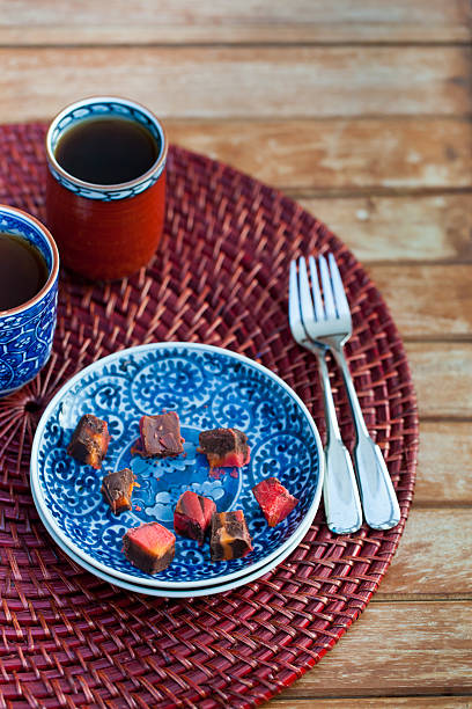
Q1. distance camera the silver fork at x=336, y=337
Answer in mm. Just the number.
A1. 721

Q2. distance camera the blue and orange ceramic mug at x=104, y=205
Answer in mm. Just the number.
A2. 684

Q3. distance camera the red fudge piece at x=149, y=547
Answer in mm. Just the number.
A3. 611

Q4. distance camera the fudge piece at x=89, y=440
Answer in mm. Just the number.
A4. 654

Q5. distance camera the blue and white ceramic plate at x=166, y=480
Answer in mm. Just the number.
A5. 660

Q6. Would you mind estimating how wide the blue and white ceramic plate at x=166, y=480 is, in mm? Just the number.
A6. 148

